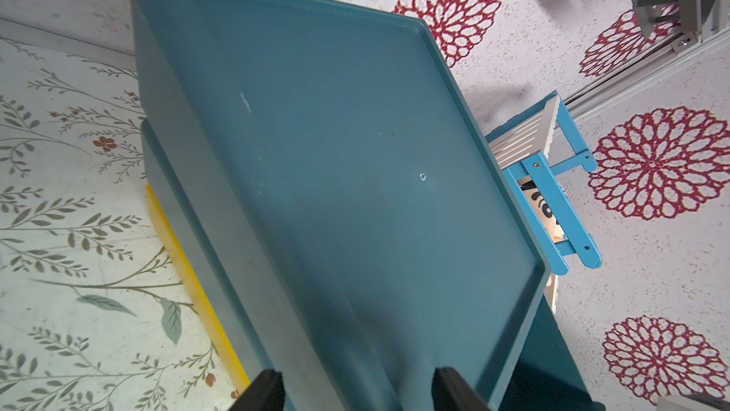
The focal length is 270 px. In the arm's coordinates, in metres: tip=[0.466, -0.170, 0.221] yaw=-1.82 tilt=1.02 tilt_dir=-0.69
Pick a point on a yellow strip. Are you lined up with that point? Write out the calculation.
Yellow strip: at (190, 288)
Spot straight below the gripper: (365, 382)
Gap right in the picture ~ -0.053 m
Gap up in the picture ~ 0.059 m
Picture right, in the arm's axes = (cos(yaw), sin(yaw)) = (cos(-1.82), sin(-1.82)) = (-0.247, -0.969)
Picture up, in the arm's axes = (-sin(yaw), cos(yaw)) = (0.969, -0.247)
Move = gap right * picture right + gap up * picture up = -0.053 * (-0.247, -0.969) + 0.059 * (0.969, -0.247) = (0.070, 0.037) m
Target = tip + move = (0.466, -0.170) + (0.070, 0.037) = (0.536, -0.133) m
Distance to move = sqrt(0.070**2 + 0.037**2) = 0.079 m
Lined up (within 0.02 m)? 0.079 >= 0.02, so no
